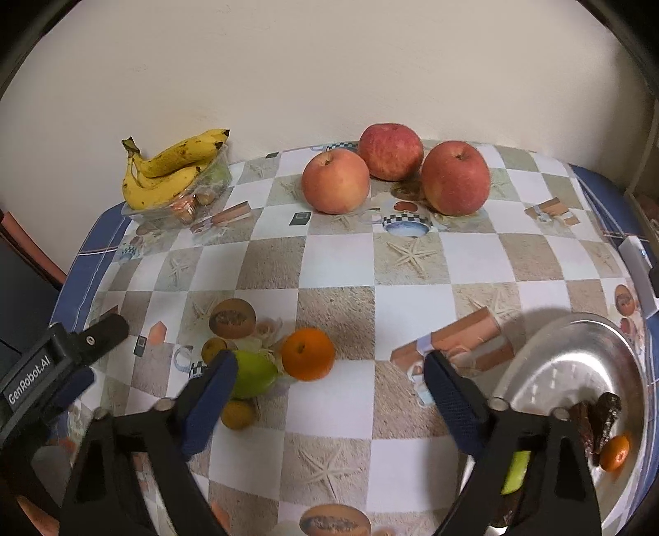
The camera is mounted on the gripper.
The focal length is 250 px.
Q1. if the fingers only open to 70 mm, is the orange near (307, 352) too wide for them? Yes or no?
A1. No.

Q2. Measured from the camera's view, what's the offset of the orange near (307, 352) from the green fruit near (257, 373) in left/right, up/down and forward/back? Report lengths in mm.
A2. right: 37, up: 18, back: 3

